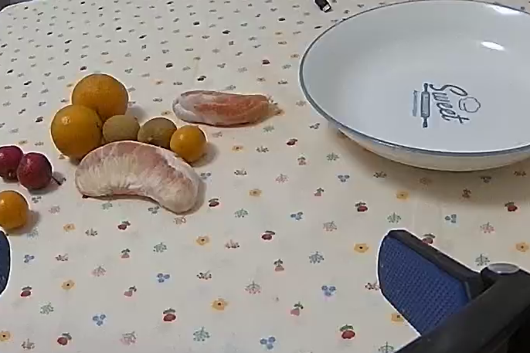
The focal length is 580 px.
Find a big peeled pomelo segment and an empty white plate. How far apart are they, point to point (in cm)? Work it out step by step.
Big peeled pomelo segment: pixel (140, 177), depth: about 36.6 cm
Empty white plate: pixel (448, 87), depth: about 39.5 cm
Offset in the image plane: about 22.8 cm
Depth offset = 39.5 - 36.6 = 2.9 cm
Distance = sqrt(offset in the image plane^2 + depth offset^2) = sqrt(22.8^2 + 2.9^2) = 23.0 cm
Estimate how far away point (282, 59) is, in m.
0.491
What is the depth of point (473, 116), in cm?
36.0
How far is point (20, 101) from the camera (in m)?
0.521
